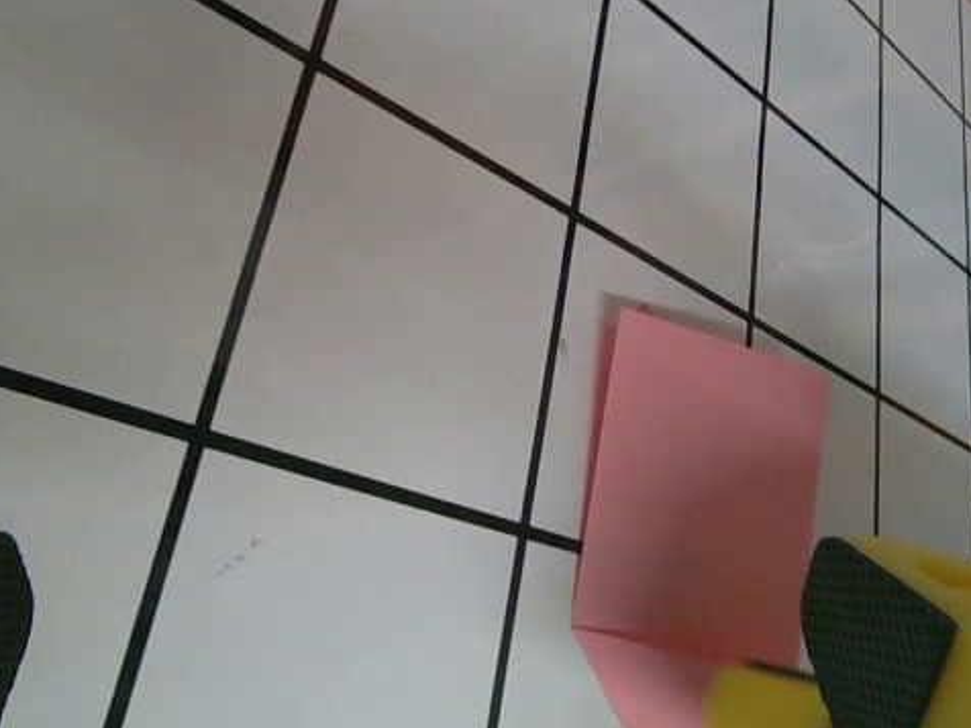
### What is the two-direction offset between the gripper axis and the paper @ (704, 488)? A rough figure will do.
right 10 cm, down 11 cm

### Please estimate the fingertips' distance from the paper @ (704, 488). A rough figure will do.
21 cm

